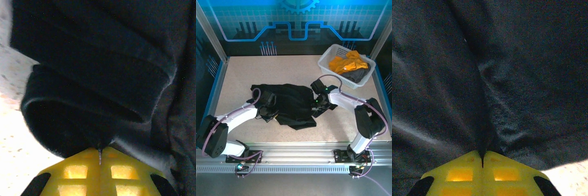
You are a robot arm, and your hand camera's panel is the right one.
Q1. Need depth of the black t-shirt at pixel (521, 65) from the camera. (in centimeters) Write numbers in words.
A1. Eleven centimetres.

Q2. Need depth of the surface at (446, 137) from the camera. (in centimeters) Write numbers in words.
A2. Thirteen centimetres.

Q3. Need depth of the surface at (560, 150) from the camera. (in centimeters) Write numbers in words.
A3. Thirteen centimetres.

